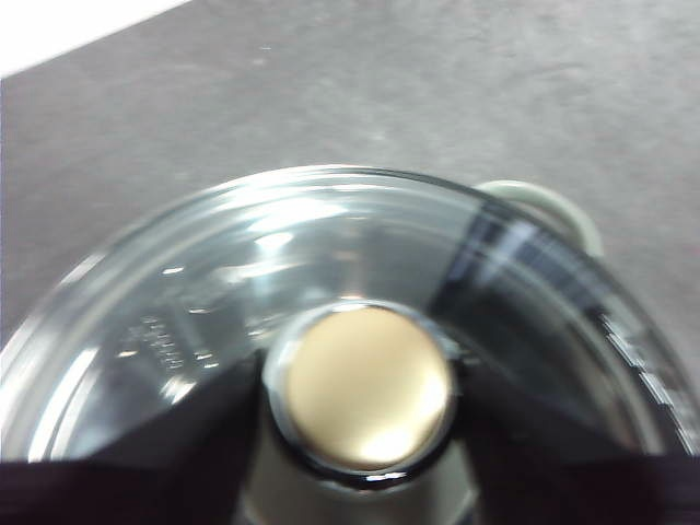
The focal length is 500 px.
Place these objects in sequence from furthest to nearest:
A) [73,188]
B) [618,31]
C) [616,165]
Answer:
[618,31]
[616,165]
[73,188]

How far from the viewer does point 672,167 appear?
1.430 feet

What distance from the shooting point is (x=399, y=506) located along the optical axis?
110 mm

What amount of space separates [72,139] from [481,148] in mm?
357

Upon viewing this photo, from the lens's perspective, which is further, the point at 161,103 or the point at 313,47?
the point at 313,47

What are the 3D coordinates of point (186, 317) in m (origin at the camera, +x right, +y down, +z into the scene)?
(-0.061, 0.019, 0.177)

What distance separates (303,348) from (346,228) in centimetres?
8.3

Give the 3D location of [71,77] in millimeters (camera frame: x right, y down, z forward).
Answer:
(-275, -179, 479)

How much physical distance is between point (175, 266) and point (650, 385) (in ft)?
0.525

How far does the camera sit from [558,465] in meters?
0.078

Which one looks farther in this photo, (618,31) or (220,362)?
(618,31)

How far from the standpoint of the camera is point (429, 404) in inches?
4.13

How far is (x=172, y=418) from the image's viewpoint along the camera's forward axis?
92mm

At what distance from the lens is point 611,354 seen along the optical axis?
0.518 ft

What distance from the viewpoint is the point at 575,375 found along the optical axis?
0.531ft

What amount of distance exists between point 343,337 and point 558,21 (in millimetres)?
583

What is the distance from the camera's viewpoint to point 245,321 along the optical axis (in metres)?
0.183

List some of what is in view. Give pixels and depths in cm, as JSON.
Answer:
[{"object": "lid knob", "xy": [365, 385], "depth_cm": 10.6}]
